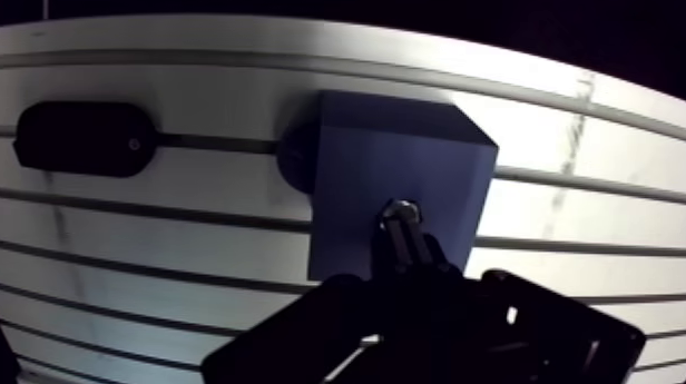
Which one's further back, the point at (545, 86) or the point at (358, 250)?
point at (545, 86)
Which one's further back, the point at (244, 311) or the point at (234, 166)?
point at (244, 311)
Which one's further back, the point at (13, 53) or the point at (619, 230)?
point at (619, 230)
how far away is the point at (27, 265) from the camera in this shot
In mm, please. Number only.
277
Taking depth into account, what's the distance between the point at (545, 86) and the point at (234, 166), in mm? Number only.
189
